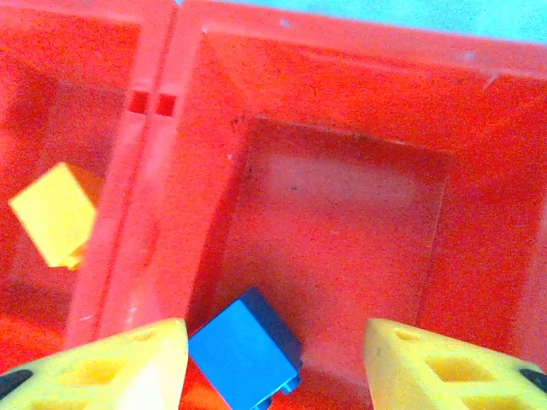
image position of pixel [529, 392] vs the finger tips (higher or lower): Lower
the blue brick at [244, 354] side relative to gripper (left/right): Left
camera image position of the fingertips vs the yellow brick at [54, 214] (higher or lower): Lower
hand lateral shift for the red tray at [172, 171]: Left by 1.2 inches
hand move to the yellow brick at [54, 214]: Left by 4.0 inches / up by 0.1 inches / forward by 2.7 inches
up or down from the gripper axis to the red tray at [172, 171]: Up
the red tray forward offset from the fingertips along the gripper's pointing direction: 1.1 inches
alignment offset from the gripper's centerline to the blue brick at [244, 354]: Left by 0.5 inches / down by 1.6 inches
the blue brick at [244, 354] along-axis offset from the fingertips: 1.1 inches
